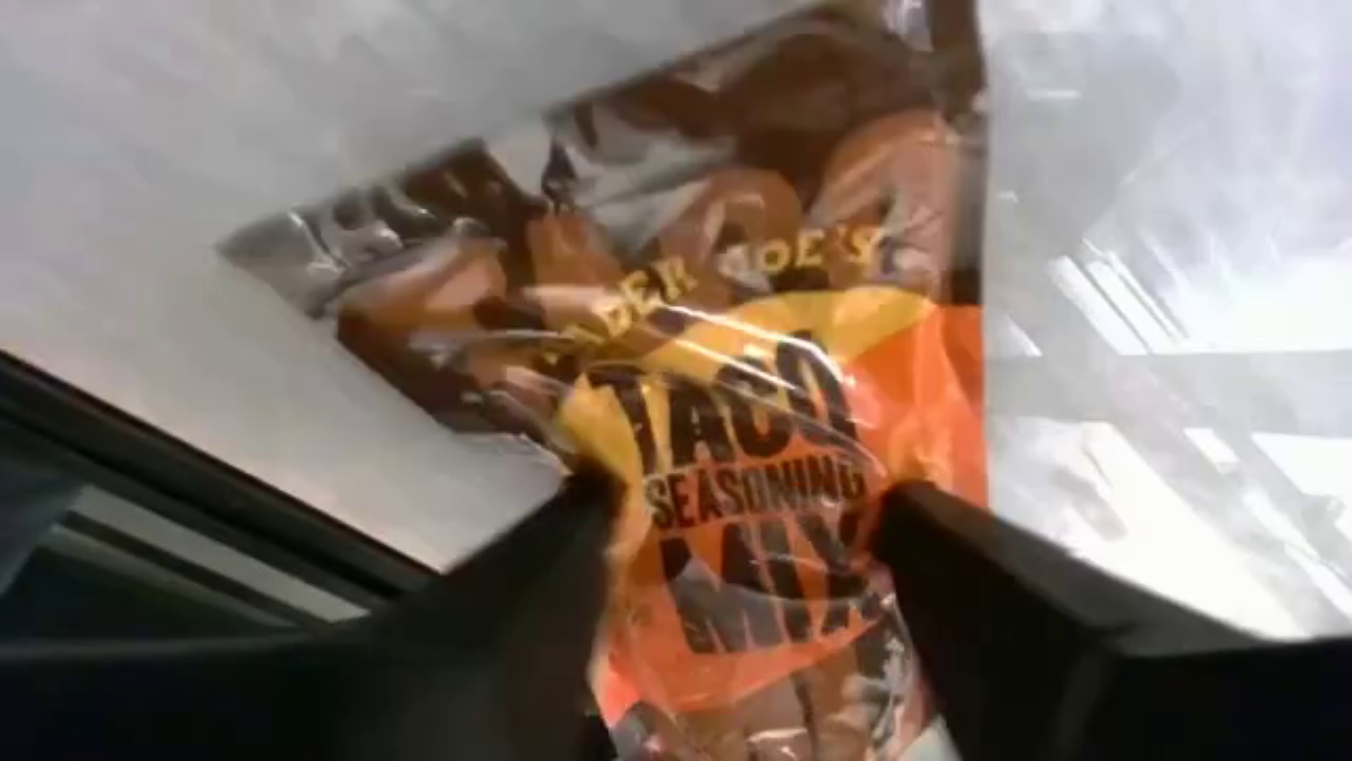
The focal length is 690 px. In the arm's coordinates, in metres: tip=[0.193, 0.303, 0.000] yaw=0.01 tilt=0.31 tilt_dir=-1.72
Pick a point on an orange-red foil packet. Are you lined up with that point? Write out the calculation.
Orange-red foil packet: pixel (740, 444)
Going straight down, the gripper lands at: (748, 500)
Error right in the picture ≈ -0.003 m
Error up in the picture ≈ 0.017 m
Picture right, in the arm's axes = (cos(yaw), sin(yaw)) = (cos(0.01), sin(0.01)) = (1.000, 0.010)
Picture up, in the arm's axes = (-sin(yaw), cos(yaw)) = (-0.010, 1.000)
Move = error right × picture right + error up × picture up = -0.003 × (1.000, 0.010) + 0.017 × (-0.010, 1.000) = (-0.003, 0.017) m
Target = tip + move = (0.193, 0.303) + (-0.003, 0.017) = (0.190, 0.320) m
Length of the move = √((-0.003)² + 0.017²) = 0.017 m
Lined up (within 0.02 m)? 0.017 < 0.02, so yes
